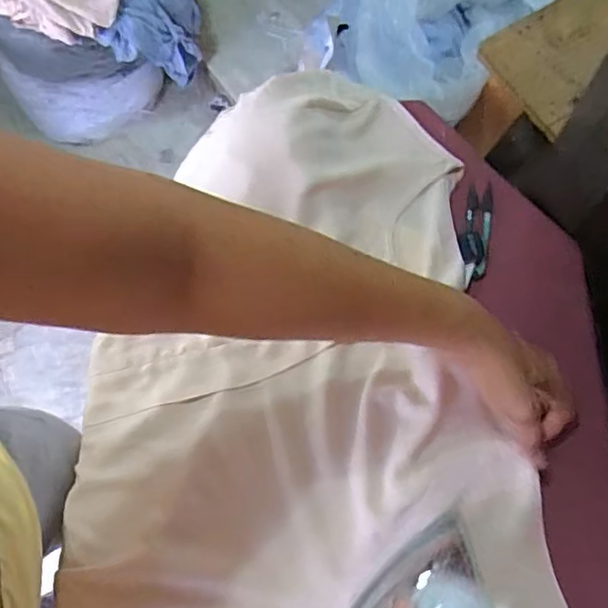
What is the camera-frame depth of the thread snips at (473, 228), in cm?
52.5
